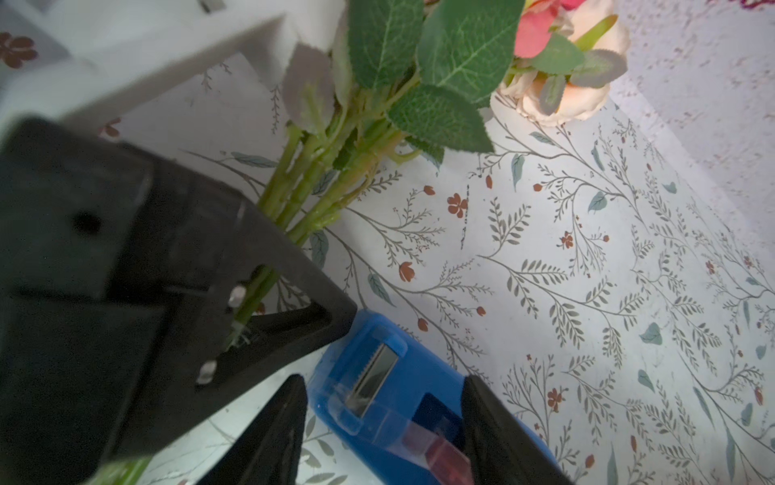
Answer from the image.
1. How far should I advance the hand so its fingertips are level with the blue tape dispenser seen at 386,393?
Approx. 1.3 cm.
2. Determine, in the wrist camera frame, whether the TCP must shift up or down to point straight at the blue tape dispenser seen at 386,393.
Should be down.
